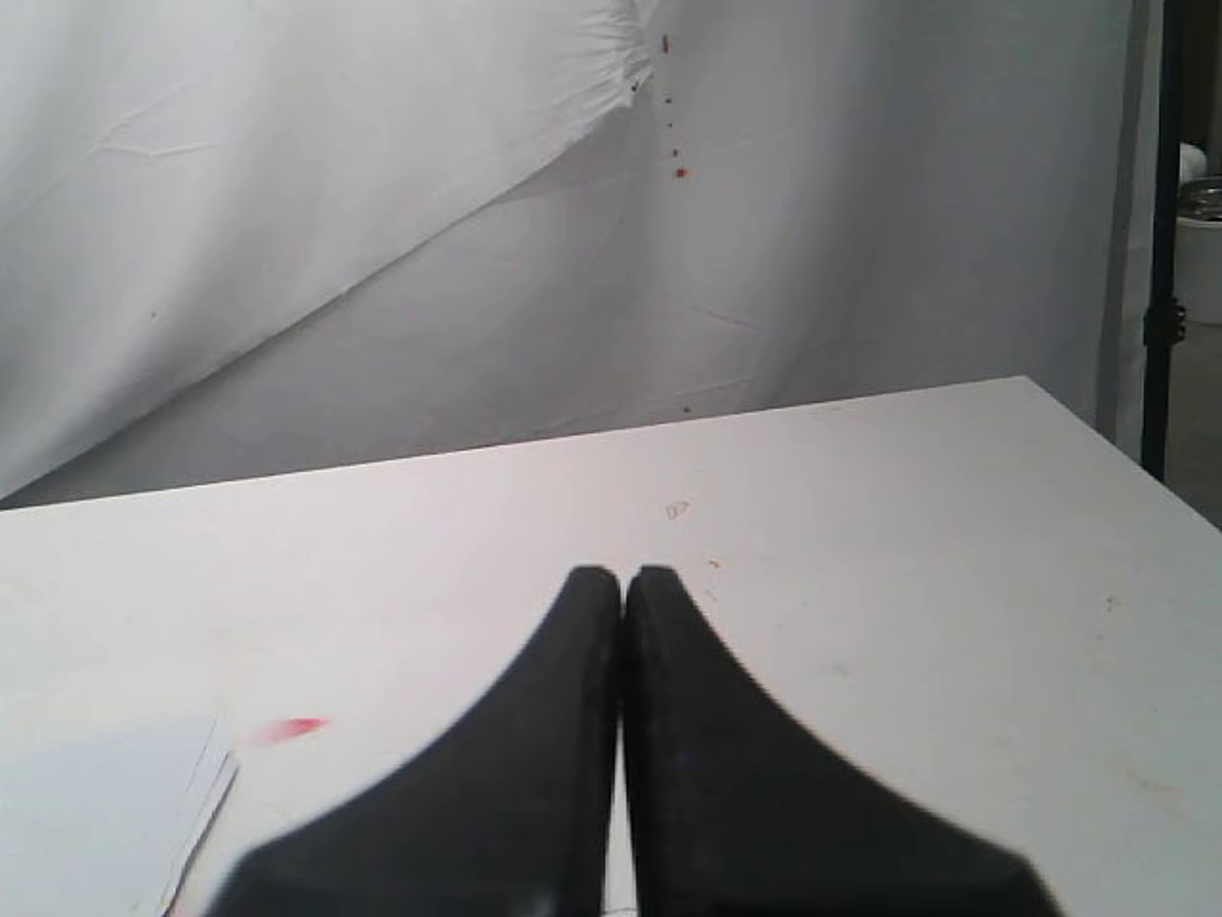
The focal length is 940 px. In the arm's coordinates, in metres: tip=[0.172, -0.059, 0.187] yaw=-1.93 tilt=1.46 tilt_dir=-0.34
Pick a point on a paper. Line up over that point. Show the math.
Paper: at (96, 812)
Spot straight below the gripper: below the picture
Offset right in the picture: about -0.245 m
Offset up in the picture: about 0.192 m
Picture right, in the arm's axes = (cos(yaw), sin(yaw)) = (cos(-1.93), sin(-1.93)) = (-0.352, -0.936)
Picture up, in the arm's axes = (-sin(yaw), cos(yaw)) = (0.936, -0.352)
Move = offset right * picture right + offset up * picture up = -0.245 * (-0.352, -0.936) + 0.192 * (0.936, -0.352) = (0.266, 0.162) m
Goal = tip + move = (0.172, -0.059) + (0.266, 0.162) = (0.438, 0.103) m
Length of the move = sqrt(0.266^2 + 0.162^2) = 0.311 m
Lined up before the move (within 0.02 m)? 0.311 >= 0.02, so no
